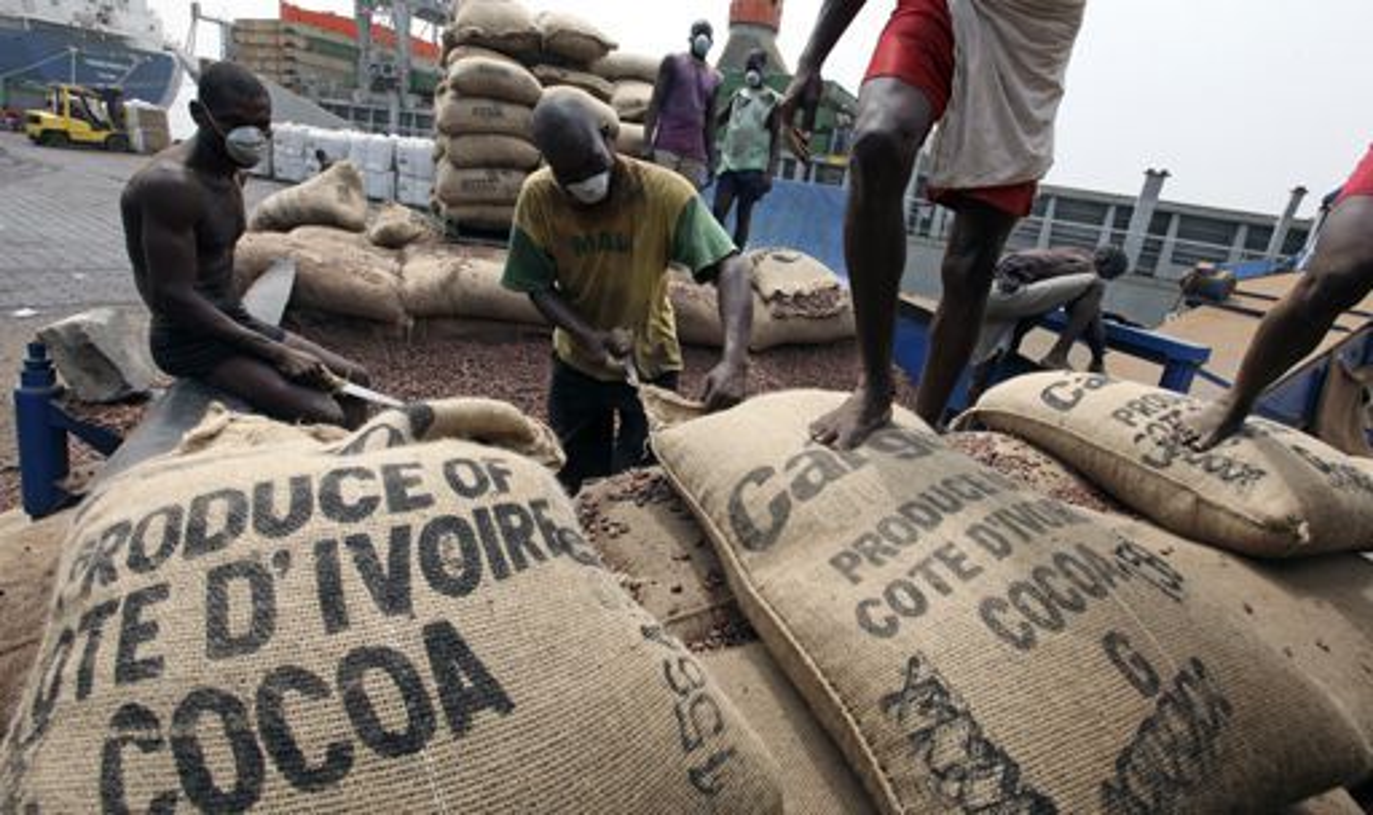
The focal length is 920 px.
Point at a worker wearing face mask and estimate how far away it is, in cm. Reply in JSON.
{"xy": [618, 285], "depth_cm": 240.4}
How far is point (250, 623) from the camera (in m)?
1.026
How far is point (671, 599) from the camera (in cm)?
156.5
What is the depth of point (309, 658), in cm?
101.4
